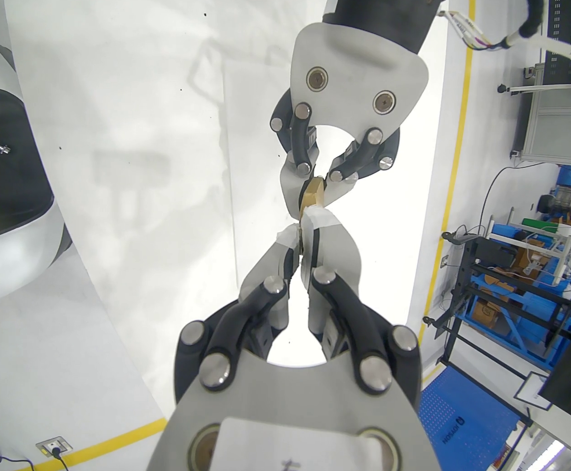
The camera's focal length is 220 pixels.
From the camera's point of view, how much farther is pixel (437,243) than pixel (223,288)? Answer in cm. about 163.5 cm
